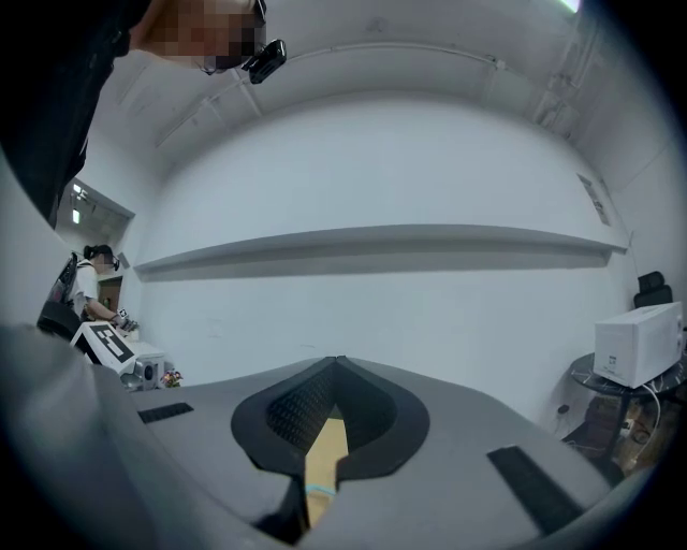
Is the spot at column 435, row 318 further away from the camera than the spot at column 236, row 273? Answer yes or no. No
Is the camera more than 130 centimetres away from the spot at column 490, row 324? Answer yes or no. No
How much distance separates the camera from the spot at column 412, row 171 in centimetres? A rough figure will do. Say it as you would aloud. Sixty-six centimetres
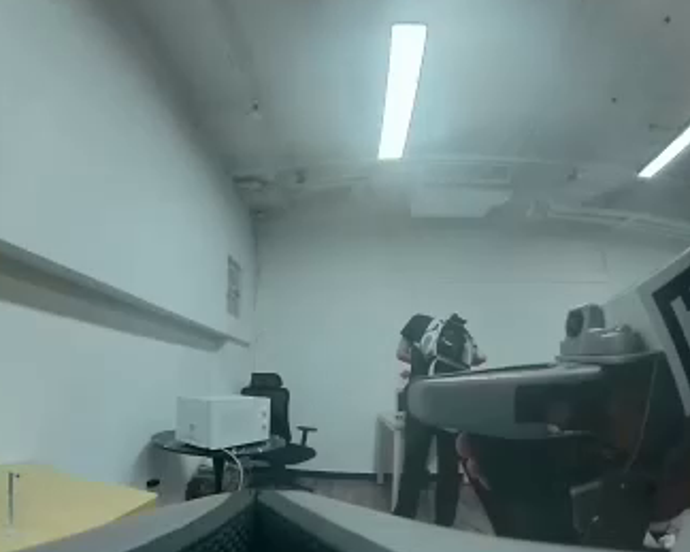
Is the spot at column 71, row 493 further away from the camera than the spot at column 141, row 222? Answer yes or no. No
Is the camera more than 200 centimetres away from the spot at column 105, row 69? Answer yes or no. No
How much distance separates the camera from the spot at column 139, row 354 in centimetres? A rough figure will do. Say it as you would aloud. One hundred forty-nine centimetres
